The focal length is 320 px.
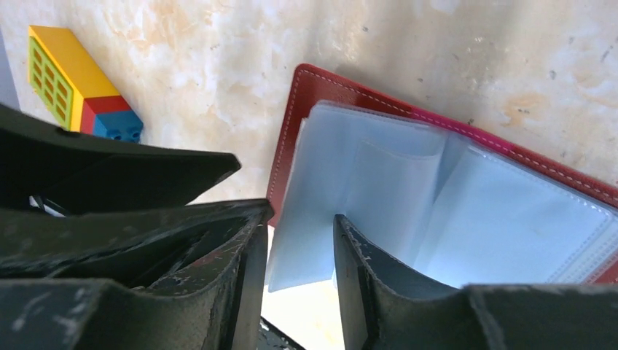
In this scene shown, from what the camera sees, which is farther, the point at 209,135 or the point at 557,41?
the point at 209,135

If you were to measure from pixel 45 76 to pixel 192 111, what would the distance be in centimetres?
16.9

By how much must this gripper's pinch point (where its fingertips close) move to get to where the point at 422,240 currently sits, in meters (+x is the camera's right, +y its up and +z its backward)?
(0.061, -0.012, -0.010)

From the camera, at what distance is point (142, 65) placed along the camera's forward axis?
256 millimetres

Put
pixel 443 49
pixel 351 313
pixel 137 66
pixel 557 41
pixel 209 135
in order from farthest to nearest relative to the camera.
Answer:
pixel 137 66, pixel 209 135, pixel 443 49, pixel 557 41, pixel 351 313

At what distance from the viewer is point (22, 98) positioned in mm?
435

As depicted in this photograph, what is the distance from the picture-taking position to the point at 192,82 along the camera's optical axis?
22.8 centimetres

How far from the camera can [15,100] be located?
46.7 cm

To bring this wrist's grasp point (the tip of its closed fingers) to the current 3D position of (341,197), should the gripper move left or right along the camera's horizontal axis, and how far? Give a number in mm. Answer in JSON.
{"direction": "right", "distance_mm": 19}

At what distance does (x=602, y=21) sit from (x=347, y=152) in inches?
3.83

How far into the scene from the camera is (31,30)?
0.282 meters

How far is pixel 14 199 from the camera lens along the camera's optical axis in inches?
4.78

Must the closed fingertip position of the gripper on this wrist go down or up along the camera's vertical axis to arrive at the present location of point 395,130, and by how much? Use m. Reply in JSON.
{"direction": "up", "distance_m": 0.041}

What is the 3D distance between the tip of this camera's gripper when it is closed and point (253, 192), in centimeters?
8.4

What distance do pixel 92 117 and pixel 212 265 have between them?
248mm

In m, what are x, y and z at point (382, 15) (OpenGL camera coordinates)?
(0.033, 0.074, -0.143)

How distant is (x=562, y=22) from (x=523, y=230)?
7.9 centimetres

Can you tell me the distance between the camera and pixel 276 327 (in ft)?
0.841

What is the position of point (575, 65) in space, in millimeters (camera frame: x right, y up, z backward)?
(95, 40, -111)

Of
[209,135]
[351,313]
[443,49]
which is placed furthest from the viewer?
[209,135]

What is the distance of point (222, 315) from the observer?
65 millimetres

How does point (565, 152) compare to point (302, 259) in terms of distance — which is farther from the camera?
point (302, 259)

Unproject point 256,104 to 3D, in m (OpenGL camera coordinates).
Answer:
(-0.034, 0.046, -0.200)

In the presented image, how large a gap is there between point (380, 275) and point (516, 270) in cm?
9.2

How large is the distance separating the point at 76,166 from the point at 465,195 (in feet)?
0.542

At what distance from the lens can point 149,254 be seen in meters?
0.114

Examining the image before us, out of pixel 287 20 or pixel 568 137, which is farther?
pixel 287 20
